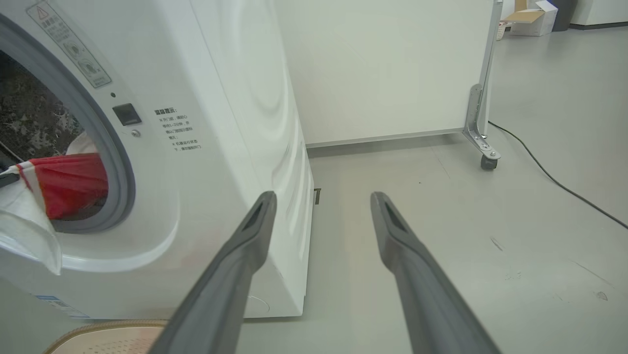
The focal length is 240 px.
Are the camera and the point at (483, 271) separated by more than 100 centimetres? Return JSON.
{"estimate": false}
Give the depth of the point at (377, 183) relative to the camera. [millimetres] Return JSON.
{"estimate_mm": 848}
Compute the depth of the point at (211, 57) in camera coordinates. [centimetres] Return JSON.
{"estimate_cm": 25}
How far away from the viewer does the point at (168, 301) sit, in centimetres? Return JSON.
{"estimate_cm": 47}
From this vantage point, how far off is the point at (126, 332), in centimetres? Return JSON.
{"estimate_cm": 42}
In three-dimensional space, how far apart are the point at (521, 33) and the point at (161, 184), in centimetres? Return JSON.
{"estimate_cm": 348}
